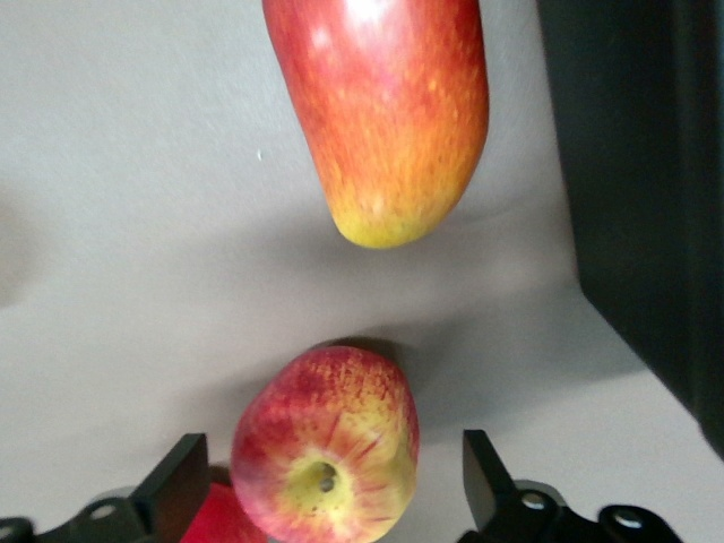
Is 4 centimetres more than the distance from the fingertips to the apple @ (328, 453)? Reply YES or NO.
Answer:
YES.
